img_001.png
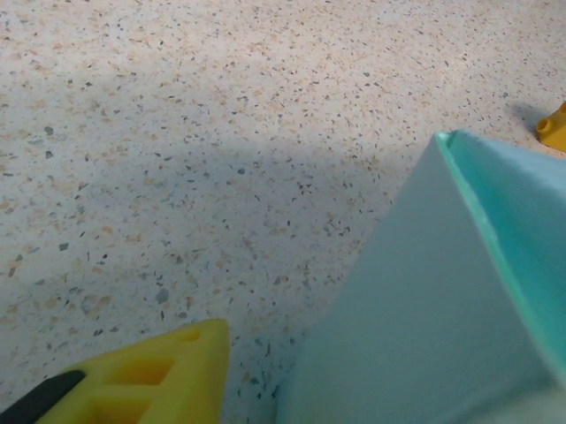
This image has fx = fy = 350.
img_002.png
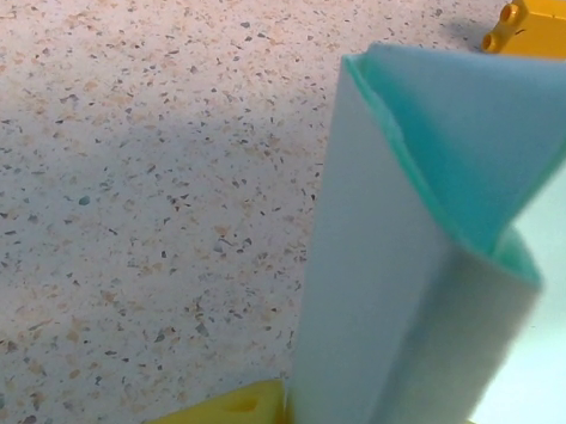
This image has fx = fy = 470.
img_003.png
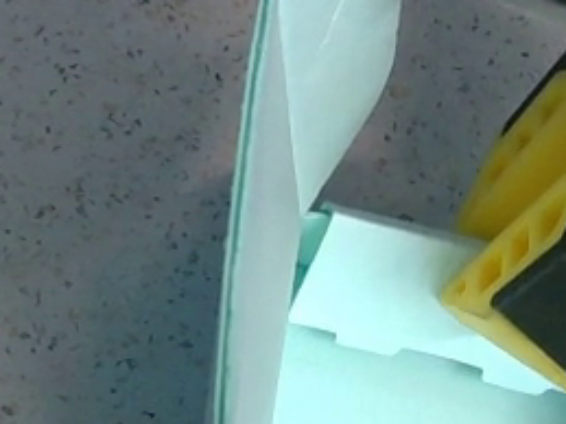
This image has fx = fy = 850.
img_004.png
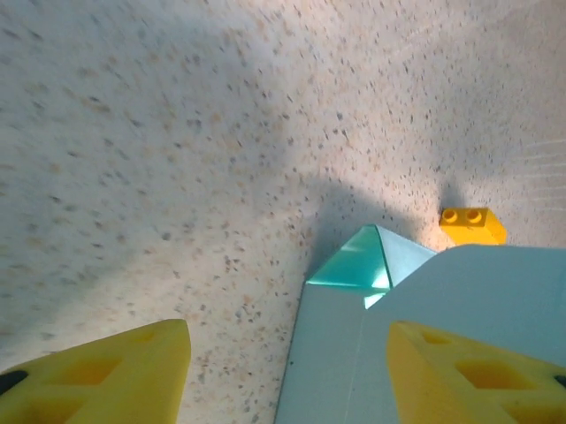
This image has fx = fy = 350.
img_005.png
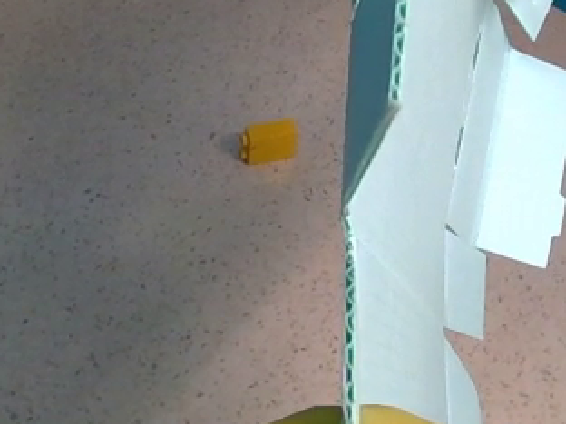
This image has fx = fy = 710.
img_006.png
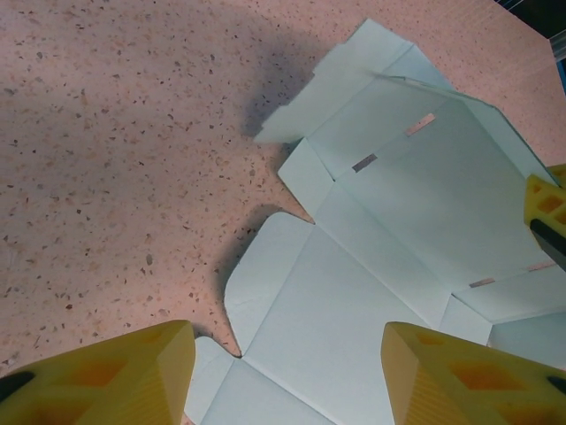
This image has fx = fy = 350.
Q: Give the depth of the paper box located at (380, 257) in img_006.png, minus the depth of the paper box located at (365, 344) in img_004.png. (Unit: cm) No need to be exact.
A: 14 cm
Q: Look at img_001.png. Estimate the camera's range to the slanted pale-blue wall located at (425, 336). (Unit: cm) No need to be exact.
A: 6 cm
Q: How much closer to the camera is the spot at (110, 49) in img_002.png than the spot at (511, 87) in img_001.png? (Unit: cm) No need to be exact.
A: 6 cm
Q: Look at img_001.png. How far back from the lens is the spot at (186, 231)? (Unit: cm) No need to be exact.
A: 13 cm
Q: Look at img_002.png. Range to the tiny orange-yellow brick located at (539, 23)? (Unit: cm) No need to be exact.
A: 21 cm
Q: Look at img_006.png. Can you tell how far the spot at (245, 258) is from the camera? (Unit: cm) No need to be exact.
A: 21 cm
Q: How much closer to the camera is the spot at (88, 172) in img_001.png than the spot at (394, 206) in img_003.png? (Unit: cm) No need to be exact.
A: 14 cm
